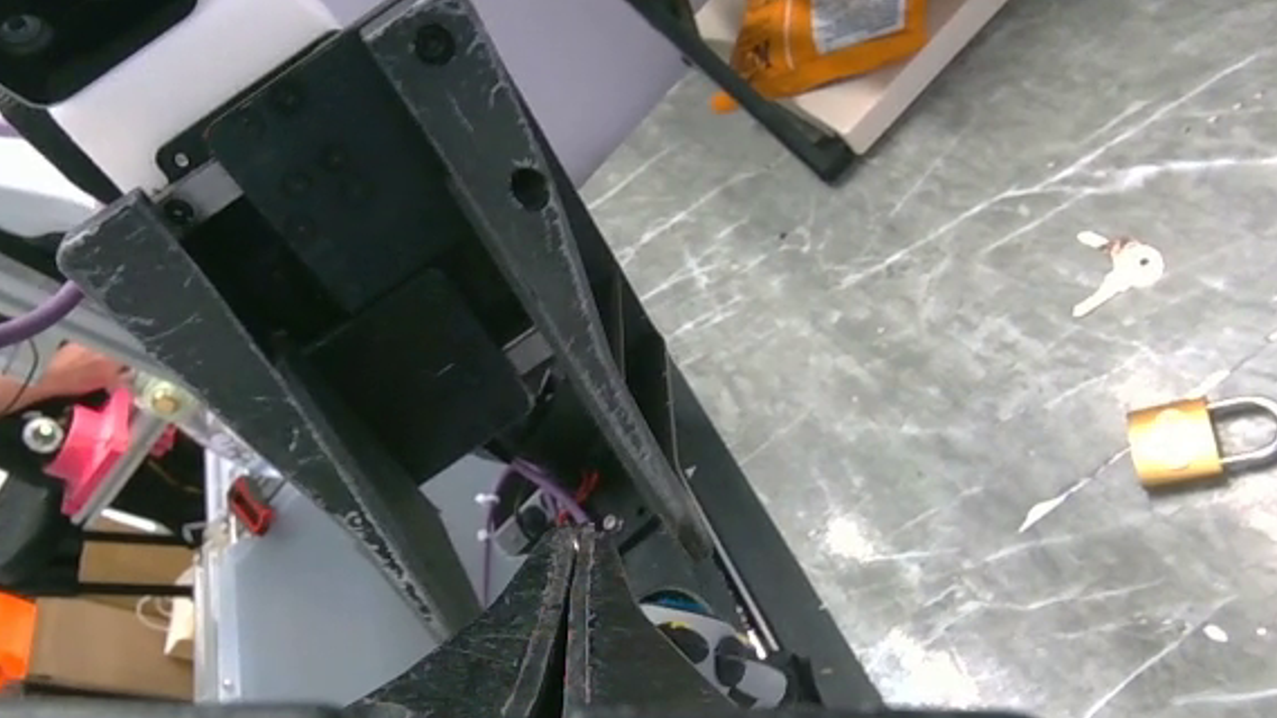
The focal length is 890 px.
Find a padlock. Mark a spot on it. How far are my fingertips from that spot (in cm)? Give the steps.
Where the fingertips would meet: pixel (579, 547), depth ≈ 14.9 cm
Padlock: pixel (1174, 447), depth ≈ 37.7 cm
Ahead = object depth − fingertip depth = 37.7 − 14.9 = 22.8 cm
Right of the fingertips ≈ 24.8 cm
Down from the fingertips ≈ -1.4 cm
Straight-line distance = √(ahead² + right² + down²) = √(22.8² + 24.8² + (-1.4)²) = 33.7 cm
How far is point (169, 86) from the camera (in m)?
0.17
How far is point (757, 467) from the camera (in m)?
0.54
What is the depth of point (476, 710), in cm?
7.5
